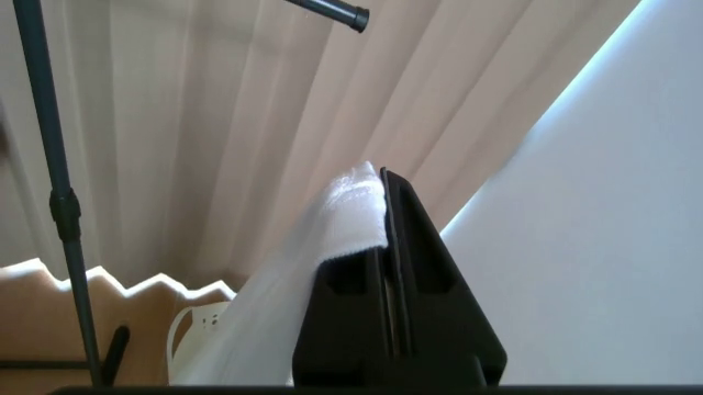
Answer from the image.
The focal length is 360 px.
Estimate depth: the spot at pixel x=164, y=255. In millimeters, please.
Looks like 1184 mm.

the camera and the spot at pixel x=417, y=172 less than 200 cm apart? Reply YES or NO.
YES

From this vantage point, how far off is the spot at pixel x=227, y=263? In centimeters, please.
125.4 cm.

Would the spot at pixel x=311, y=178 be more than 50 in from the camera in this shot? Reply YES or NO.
NO

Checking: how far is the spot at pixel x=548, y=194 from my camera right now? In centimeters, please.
Around 89.4 cm.

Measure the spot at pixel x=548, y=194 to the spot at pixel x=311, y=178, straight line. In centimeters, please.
Best guess: 62.6 cm.

